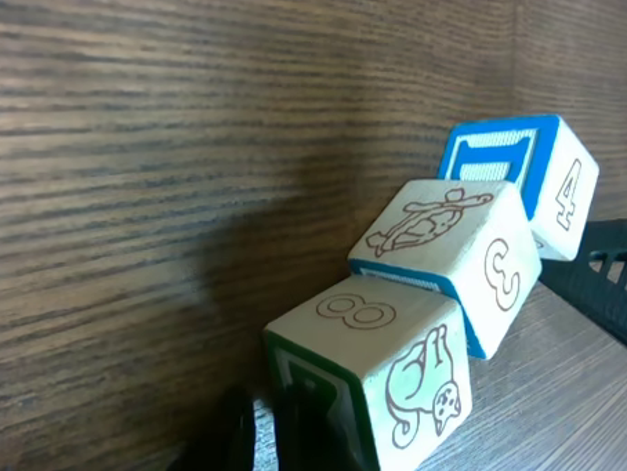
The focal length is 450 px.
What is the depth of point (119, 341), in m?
0.08
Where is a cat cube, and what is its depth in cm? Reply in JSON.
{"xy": [448, 243], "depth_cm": 9.6}
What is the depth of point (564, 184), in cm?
11.3
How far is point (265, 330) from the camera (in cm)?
9.8
